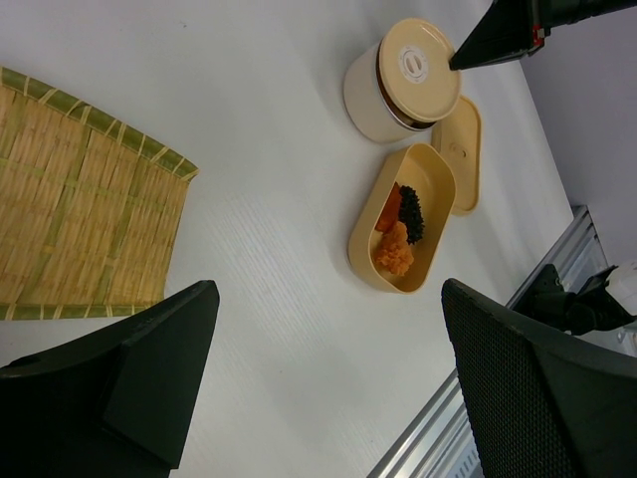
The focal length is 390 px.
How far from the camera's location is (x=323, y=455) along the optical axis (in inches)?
16.33

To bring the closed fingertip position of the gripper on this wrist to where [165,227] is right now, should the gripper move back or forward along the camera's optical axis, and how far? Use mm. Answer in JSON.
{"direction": "forward", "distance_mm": 173}

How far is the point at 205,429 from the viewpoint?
349 mm

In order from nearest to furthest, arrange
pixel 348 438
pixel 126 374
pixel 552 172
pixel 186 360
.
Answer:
pixel 126 374 < pixel 186 360 < pixel 348 438 < pixel 552 172

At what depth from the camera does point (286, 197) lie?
41.5 cm

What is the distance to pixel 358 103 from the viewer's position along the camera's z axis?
440 millimetres

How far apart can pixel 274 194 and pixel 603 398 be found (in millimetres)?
368

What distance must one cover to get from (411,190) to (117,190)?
1.091 ft

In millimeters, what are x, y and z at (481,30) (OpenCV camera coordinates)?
(177, -235, 433)

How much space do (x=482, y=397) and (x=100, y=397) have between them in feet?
0.318

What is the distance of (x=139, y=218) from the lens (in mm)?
314

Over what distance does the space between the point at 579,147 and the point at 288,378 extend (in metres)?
0.734

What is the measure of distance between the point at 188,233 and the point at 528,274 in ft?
1.901

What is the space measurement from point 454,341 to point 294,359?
294mm

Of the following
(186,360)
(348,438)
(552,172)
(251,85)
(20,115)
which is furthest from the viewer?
(552,172)

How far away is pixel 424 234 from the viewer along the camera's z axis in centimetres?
50.4

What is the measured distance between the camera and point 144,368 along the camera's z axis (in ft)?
0.310

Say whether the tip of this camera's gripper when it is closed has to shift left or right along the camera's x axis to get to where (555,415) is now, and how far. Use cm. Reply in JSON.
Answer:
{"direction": "right", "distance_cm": 4.3}

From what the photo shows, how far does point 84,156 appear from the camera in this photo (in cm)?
29.8

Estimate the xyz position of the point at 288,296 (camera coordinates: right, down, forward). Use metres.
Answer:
(-0.037, 0.059, 0.407)

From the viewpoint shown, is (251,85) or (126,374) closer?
(126,374)

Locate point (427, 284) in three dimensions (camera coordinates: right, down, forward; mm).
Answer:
(140, 60, 526)

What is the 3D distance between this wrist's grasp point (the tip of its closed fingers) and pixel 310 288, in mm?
276

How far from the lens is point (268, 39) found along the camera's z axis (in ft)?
1.376

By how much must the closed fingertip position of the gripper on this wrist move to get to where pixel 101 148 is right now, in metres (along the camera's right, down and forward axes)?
(-0.175, -0.090, 0.152)

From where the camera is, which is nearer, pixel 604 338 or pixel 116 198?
pixel 116 198

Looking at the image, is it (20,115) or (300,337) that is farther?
(300,337)
